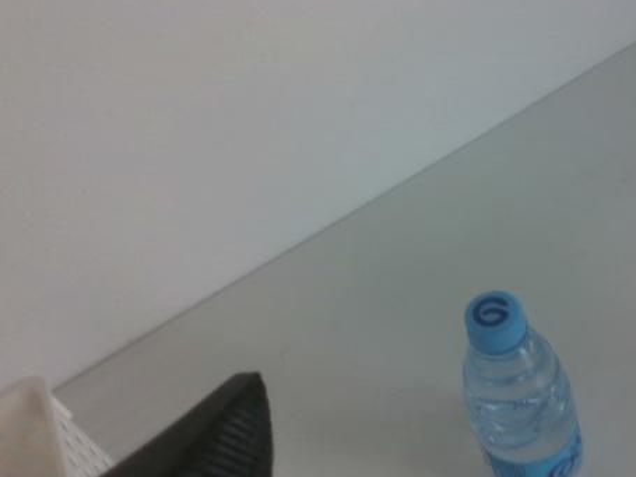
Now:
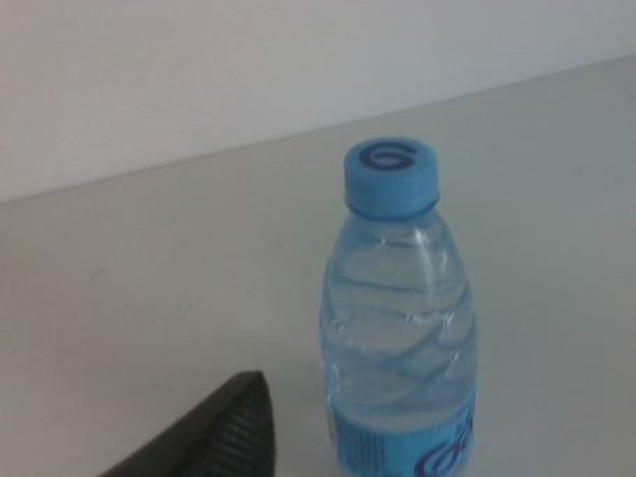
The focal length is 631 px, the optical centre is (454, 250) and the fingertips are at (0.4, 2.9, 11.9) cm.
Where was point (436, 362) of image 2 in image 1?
[549, 417]
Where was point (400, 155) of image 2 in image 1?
[499, 310]
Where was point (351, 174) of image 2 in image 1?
[471, 330]
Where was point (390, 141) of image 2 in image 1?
[489, 297]
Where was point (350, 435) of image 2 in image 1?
[501, 466]
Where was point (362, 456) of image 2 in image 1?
[511, 476]
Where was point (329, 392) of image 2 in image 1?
[481, 441]
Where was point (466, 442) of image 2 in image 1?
[578, 452]
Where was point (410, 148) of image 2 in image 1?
[503, 302]
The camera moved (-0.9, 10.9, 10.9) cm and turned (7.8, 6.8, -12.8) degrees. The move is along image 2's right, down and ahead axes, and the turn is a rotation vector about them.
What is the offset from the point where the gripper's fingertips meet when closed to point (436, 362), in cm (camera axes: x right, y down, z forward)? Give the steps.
Match in image 1: (549, 417)
Lens distortion: small
With the camera's turn undone = (549, 417) rotated by (-7.8, -6.8, 12.8) degrees = (426, 520)
Parallax in y = 520 - 362 = 158 px
Pixels from centre = 520 - 250 = 270 px
Depth = (focal length * move down - pixels from centre * move ahead) / parallax = (631 * 10.9 - 270 * 10.9) / 158 = (6877.9 - 2943) / 158 = 3934.9 / 158 = 24.9 cm
Right of the camera = (x - centre x) * depth / focal length = (436 - 454) * 24.9 / 631 = -0.7 cm
Down from the camera = (y - centre y) * depth / focal length = (362 - 250) * 24.9 / 631 = 4.4 cm
From the fingertips = (right, down, depth) - fingertips = (-0.7, 4.4, 24.9) - (0.4, 2.9, 11.9) = (-1.1, 1.5, 13.0) cm
If I closed now, would that point be between the fingertips? no
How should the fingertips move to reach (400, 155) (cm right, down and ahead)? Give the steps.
Match in image 1: (499, 310)
Lens distortion: small
With the camera's turn undone = (499, 310) rotated by (-7.8, -6.8, 12.8) degrees = (400, 398)
Parallax in y = 398 - 155 = 243 px
Pixels from centre = 398 - 250 = 148 px
Depth = (focal length * move down - pixels from centre * move ahead) / parallax = (631 * 10.9 - 148 * 10.9) / 243 = (6877.9 - 1613.2) / 243 = 5264.7 / 243 = 21.7 cm
Right of the camera = (x - centre x) * depth / focal length = (400 - 454) * 21.7 / 631 = -1.9 cm
Down from the camera = (y - centre y) * depth / focal length = (155 - 250) * 21.7 / 631 = -3.3 cm
From the fingertips = (right, down, depth) - fingertips = (-1.9, -3.3, 21.7) - (0.4, 2.9, 11.9) = (-2.3, -6.2, 9.8) cm
If I closed now, would that point be between the fingertips? no
